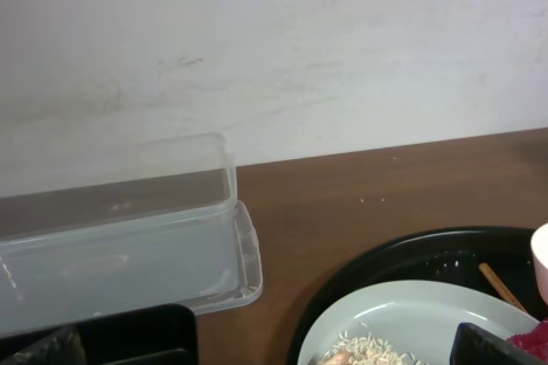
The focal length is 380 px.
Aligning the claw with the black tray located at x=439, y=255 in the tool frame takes 6.6 inches to the right and 5.2 inches down.
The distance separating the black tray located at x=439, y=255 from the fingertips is 12.9 inches.
